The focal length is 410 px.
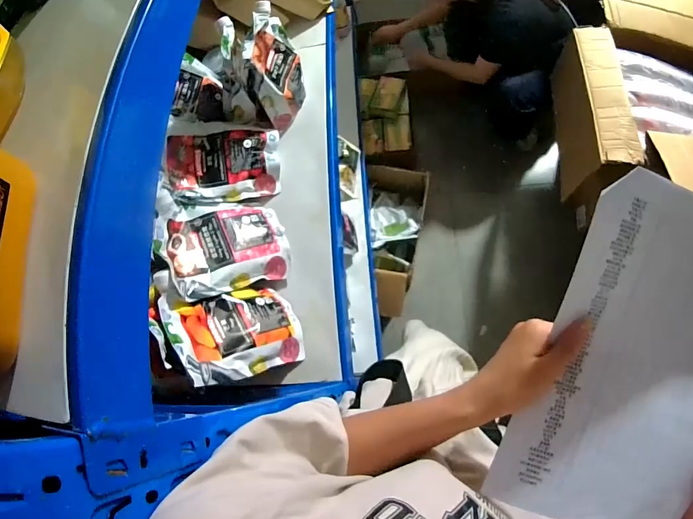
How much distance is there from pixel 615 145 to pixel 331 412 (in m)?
0.796

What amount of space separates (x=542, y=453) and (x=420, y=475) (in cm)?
10.2

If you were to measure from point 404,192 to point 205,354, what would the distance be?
3.140ft

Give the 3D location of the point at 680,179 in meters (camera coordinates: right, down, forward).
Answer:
(0.647, -0.161, 0.596)

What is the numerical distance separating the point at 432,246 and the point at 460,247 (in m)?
0.098

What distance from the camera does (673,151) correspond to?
615mm

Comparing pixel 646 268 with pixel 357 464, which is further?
pixel 357 464

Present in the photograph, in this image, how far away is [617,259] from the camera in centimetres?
26.0

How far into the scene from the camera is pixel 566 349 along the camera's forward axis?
28.2 cm

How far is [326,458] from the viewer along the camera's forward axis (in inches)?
12.12

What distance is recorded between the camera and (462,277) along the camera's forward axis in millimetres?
1325

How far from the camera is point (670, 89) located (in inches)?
31.03

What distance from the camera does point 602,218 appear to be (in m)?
0.253

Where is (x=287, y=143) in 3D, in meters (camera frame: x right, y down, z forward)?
(-0.115, -0.219, 0.755)

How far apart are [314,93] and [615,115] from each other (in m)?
0.661

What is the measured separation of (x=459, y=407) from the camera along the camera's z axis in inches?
11.70

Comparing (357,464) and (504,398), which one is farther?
(357,464)

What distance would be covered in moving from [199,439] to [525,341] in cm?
23.9

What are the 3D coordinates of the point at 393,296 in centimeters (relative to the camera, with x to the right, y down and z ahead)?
(13.4, 10.8, 117.8)

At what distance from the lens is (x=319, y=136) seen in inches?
29.36
